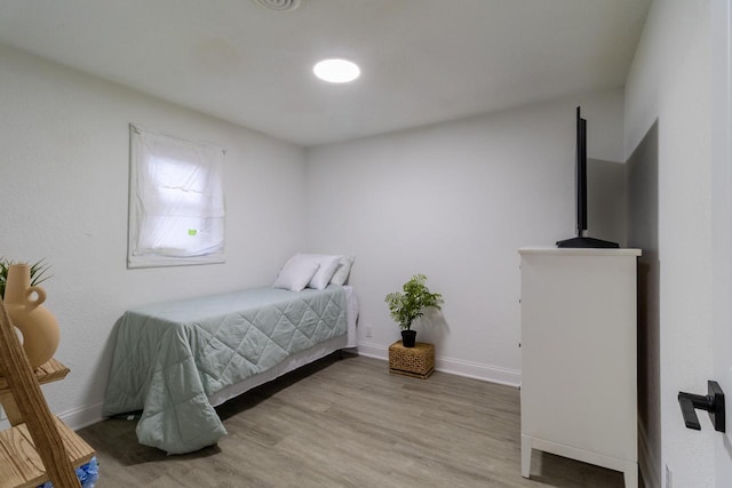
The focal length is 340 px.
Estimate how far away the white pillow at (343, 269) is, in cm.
364.3
